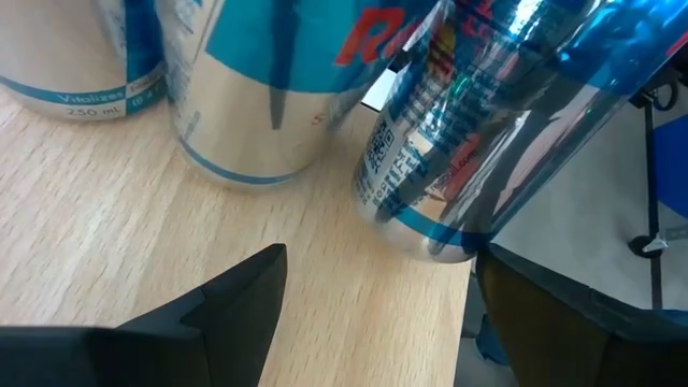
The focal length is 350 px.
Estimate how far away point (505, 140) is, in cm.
8.4
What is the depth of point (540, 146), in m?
0.08
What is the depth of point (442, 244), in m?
0.10
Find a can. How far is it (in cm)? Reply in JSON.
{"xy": [529, 68], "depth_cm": 7.3}
